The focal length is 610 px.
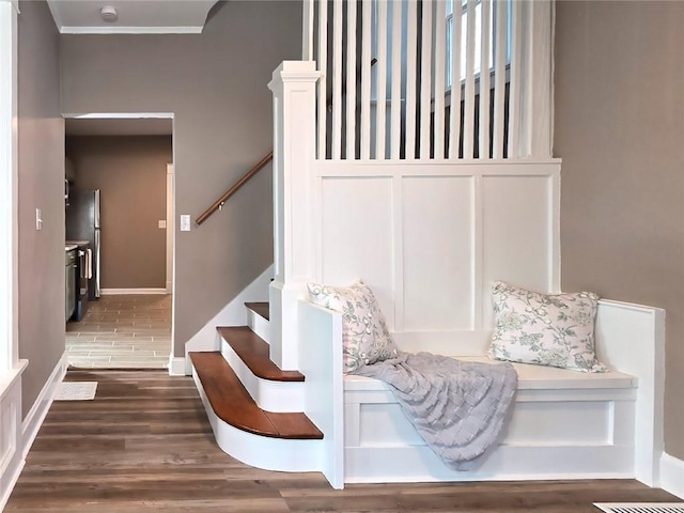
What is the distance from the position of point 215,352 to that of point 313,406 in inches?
68.9

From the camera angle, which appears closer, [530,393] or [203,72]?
[530,393]

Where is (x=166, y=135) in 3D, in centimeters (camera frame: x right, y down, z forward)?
(-257, -177, 891)

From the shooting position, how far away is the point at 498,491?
2.39 meters

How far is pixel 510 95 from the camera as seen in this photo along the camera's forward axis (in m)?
3.08

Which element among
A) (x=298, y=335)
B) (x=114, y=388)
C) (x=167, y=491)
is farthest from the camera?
(x=114, y=388)

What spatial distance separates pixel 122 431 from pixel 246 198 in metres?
1.85

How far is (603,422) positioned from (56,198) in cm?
346

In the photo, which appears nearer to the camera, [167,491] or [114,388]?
[167,491]

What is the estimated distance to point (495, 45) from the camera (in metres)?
3.13

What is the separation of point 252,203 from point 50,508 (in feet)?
8.30

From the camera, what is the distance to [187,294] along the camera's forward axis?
14.0 ft

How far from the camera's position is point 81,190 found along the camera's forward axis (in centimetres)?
848

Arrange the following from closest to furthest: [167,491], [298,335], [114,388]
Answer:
[167,491] → [298,335] → [114,388]

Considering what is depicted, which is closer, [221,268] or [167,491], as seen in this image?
[167,491]

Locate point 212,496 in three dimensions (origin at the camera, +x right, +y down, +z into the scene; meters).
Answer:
(-0.49, 0.91, 2.31)

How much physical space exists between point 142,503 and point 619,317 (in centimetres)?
206

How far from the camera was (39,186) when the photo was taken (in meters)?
3.33

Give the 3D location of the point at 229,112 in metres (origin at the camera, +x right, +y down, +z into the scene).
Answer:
(-0.79, -1.01, 4.29)

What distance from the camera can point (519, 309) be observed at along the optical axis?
2795mm

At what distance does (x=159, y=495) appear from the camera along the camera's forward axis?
91.5 inches

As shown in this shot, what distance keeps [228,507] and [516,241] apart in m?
1.82

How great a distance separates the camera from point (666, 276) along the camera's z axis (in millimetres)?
2369
